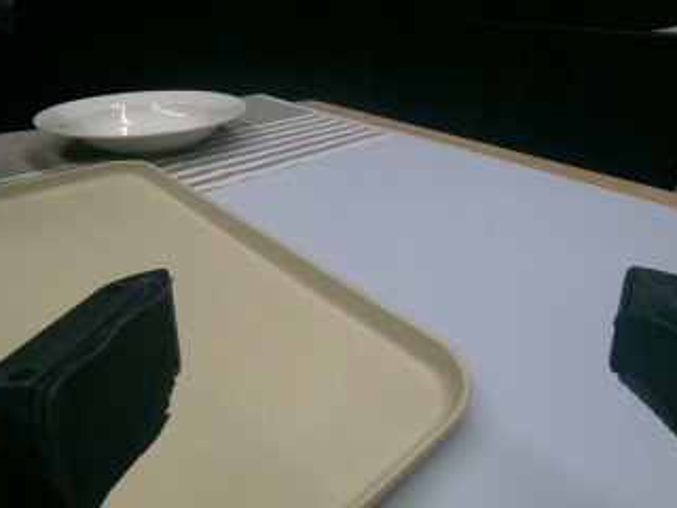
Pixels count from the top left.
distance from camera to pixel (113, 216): 339 mm
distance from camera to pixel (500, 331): 234 mm
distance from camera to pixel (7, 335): 227 mm
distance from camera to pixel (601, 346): 225 mm
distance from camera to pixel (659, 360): 75 mm
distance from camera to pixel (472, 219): 348 mm
